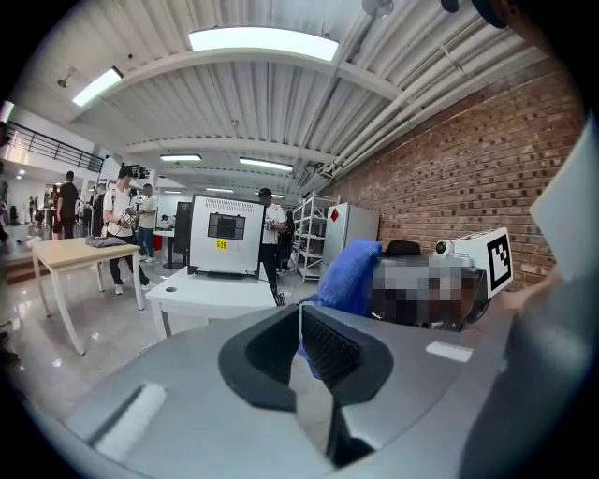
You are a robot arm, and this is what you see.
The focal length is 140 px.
(1) What's the depth to the cloth at (352,274)?
A: 13 centimeters
B: 21 centimeters
Solution: A: 13 centimeters
(2) Of the two, the spot at (239,147) and the spot at (384,165), which is closest to the camera?
A: the spot at (239,147)
B: the spot at (384,165)
Solution: B: the spot at (384,165)
(3) In terms of distance from the camera, does the spot at (382,132) exceed the spot at (231,309)?
A: Yes
B: No
Solution: A: Yes
(4) Which has more distance from the camera: the spot at (380,211) or the spot at (311,273)?
A: the spot at (380,211)
B: the spot at (311,273)
Solution: B: the spot at (311,273)
(5) The spot at (227,270) closer than 47 centimeters to the lens?
A: No
B: Yes
Solution: A: No
(6) how far the spot at (380,211) from the cloth at (352,274)
A: 109 centimeters
B: 206 centimeters
Solution: B: 206 centimeters
(7) Length of the straight line joining the spot at (311,273) and the spot at (382,132)?
A: 435 centimeters
B: 655 centimeters
C: 192 centimeters
D: 289 centimeters
Solution: D: 289 centimeters
(8) How far is the spot at (227,270) away from the spot at (384,165)?
A: 106 centimeters
B: 229 centimeters
Solution: B: 229 centimeters
